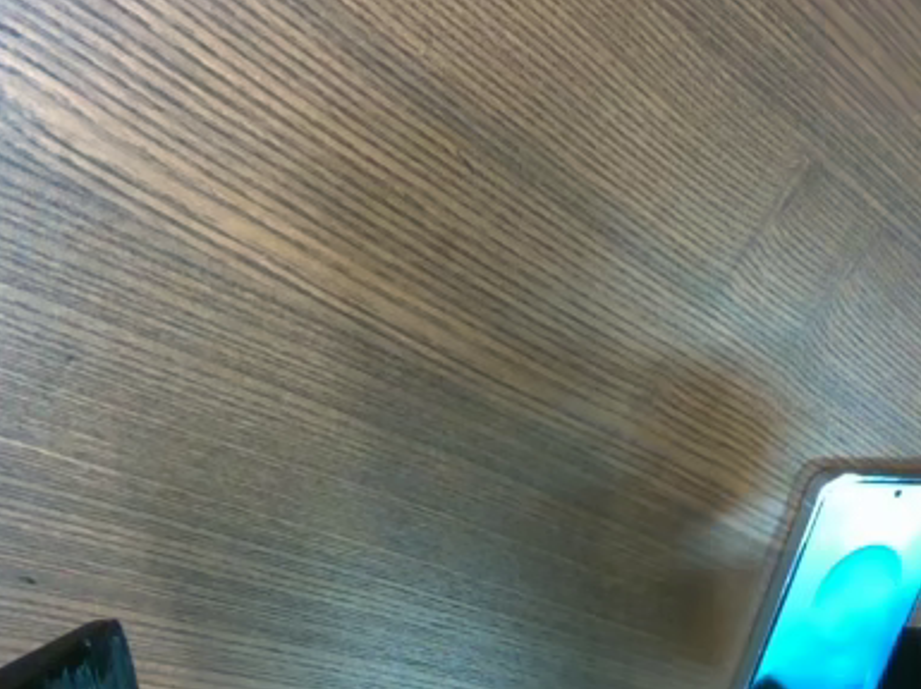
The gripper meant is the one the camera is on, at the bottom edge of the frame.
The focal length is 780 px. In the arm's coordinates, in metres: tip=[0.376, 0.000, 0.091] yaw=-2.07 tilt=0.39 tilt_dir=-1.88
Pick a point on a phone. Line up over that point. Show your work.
Phone: pixel (879, 517)
Going straight down, the gripper lands at: (351, 376)
Error right in the image: about 0.179 m
Error up in the image: about -0.076 m
Image right, in the arm's axes = (cos(yaw), sin(yaw)) = (cos(-2.07), sin(-2.07)) = (-0.479, -0.878)
Image up, in the arm's axes = (-sin(yaw), cos(yaw)) = (0.878, -0.479)
Move = error right * image right + error up * image up = 0.179 * (-0.479, -0.878) + (-0.076) * (0.878, -0.479) = (-0.152, -0.121) m
Goal = tip + move = (0.376, 0.000) + (-0.152, -0.121) = (0.224, -0.121) m
Distance to move = sqrt((-0.152)^2 + (-0.121)^2) = 0.194 m
Lined up before moving (within 0.02 m)? 0.194 >= 0.02, so no
